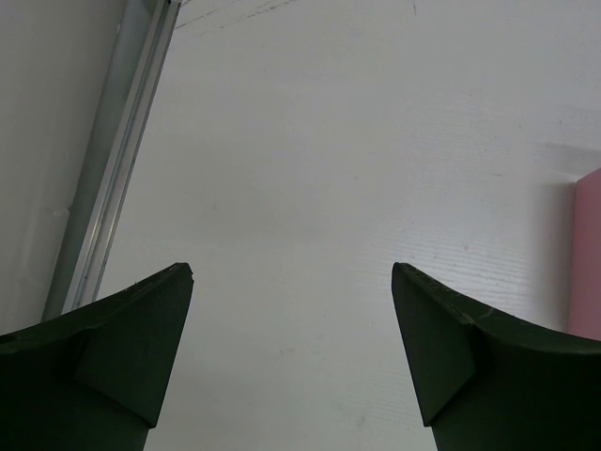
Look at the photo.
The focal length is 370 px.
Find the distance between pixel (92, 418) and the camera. Approx. 8.2 centimetres.
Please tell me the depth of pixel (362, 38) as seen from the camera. Approx. 44.2 centimetres.
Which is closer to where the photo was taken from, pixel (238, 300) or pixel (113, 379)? Pixel (113, 379).
